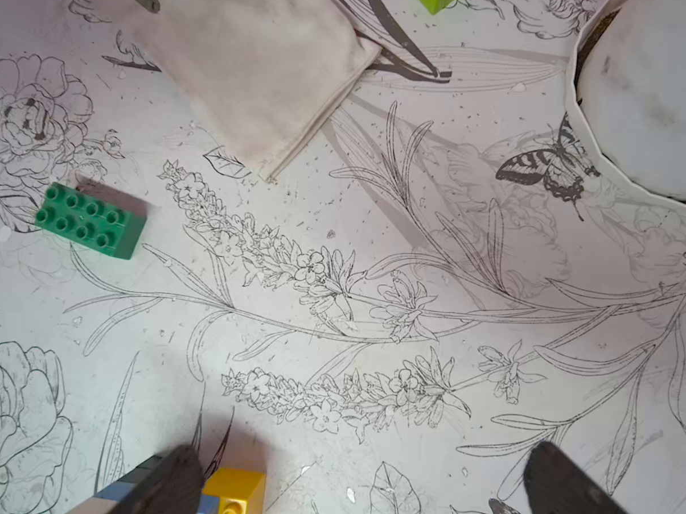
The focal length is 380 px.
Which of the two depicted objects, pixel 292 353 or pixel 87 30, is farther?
pixel 87 30

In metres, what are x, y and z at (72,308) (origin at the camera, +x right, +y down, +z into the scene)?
(-0.196, 0.035, 0.291)

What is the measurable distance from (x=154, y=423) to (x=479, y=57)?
1.120 ft

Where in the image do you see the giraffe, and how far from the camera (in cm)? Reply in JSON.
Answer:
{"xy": [233, 510], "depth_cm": 22.3}

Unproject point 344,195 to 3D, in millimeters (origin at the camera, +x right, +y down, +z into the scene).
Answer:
(2, -42, 281)

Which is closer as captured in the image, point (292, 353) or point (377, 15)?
point (292, 353)

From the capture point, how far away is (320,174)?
0.285 meters

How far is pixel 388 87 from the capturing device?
289 mm

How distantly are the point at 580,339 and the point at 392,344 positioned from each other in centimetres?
12.8

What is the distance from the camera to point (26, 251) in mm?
300

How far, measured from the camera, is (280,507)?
10.25 inches

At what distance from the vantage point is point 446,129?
28.0cm

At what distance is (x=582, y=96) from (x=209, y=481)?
34.3cm

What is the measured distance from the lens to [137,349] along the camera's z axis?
28.2 cm

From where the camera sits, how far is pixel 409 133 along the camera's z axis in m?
0.282

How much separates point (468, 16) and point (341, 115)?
0.404 feet

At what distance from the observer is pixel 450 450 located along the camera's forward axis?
0.253 metres

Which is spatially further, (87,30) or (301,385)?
(87,30)

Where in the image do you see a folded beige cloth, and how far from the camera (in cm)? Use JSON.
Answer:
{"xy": [250, 49], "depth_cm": 29.6}
